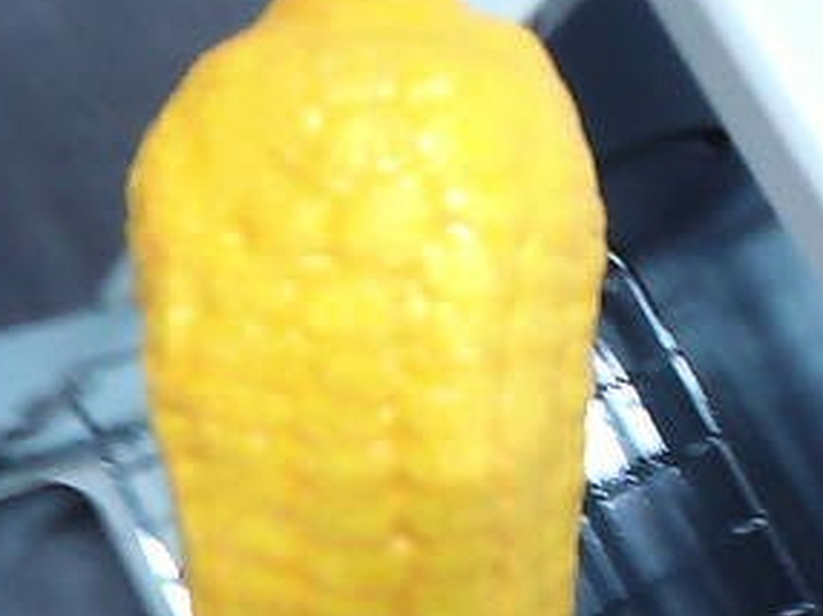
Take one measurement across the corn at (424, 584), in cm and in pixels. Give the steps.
Physical size ≈ 3.3 cm
Edges: (188, 584), (574, 584)
Size in pixels = 574 - 188 = 386 px
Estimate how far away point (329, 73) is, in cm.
9.3
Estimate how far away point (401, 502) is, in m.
0.097
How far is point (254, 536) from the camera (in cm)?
10.2
